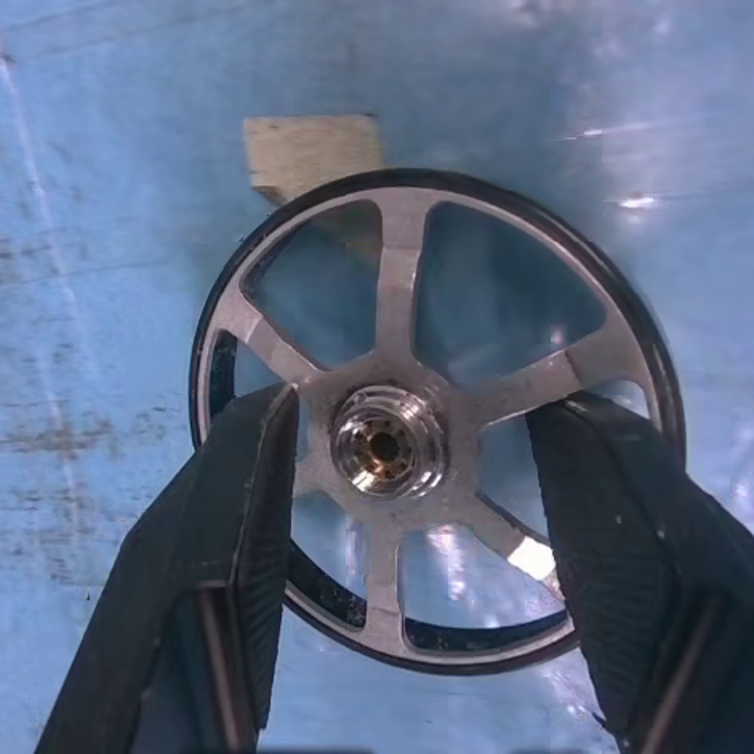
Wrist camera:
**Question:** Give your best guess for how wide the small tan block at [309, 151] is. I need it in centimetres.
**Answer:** about 1.2 centimetres

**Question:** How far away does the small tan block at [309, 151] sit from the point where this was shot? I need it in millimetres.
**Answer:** about 113 millimetres

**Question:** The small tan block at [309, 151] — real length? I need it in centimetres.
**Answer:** about 2.5 centimetres

